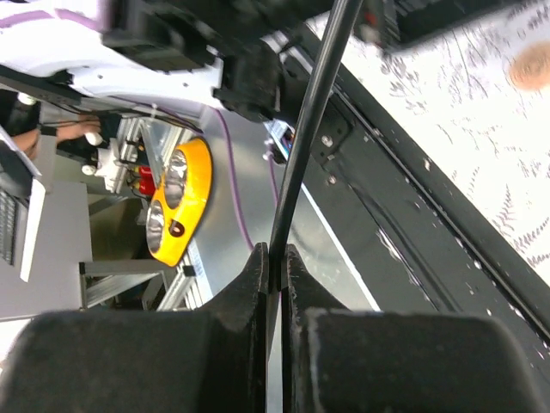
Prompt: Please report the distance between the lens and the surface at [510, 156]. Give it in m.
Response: 0.30 meters

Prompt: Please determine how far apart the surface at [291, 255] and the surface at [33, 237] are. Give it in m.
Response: 0.68 meters

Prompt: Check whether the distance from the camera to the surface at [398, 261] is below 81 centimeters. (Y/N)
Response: Y

